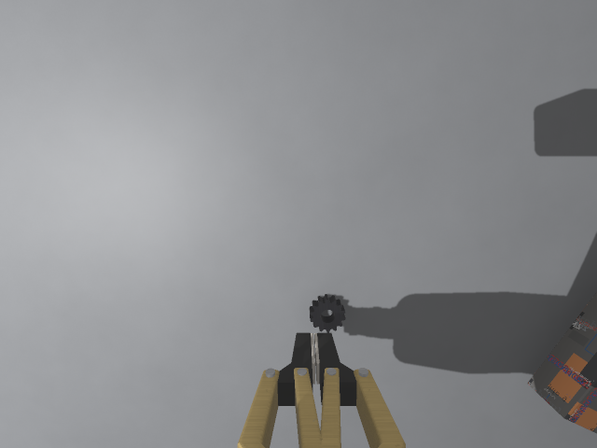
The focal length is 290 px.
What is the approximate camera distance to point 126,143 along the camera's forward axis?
18.4 centimetres

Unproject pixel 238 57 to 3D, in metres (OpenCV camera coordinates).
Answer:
(-0.036, -0.101, 0.175)

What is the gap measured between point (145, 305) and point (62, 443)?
14.3 cm

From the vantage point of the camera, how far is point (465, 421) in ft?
0.756

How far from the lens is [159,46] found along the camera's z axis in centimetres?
17.3

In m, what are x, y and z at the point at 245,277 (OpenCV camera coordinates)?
(-0.037, 0.038, 0.204)

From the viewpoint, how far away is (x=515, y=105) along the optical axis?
0.598ft

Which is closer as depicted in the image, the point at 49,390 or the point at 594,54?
the point at 594,54

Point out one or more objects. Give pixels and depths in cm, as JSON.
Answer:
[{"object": "gear", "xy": [329, 319], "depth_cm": 20.5}]

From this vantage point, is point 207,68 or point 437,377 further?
point 437,377

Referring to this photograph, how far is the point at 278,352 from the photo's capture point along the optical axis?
0.216 m

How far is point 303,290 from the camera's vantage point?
0.206 metres

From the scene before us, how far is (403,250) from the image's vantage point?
201 mm

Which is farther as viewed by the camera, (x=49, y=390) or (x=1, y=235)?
(x=49, y=390)

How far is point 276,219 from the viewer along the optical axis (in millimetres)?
196

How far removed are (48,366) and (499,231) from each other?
34.1 centimetres

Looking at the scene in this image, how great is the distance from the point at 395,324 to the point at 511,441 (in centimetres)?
14.7

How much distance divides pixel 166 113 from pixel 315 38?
0.102m
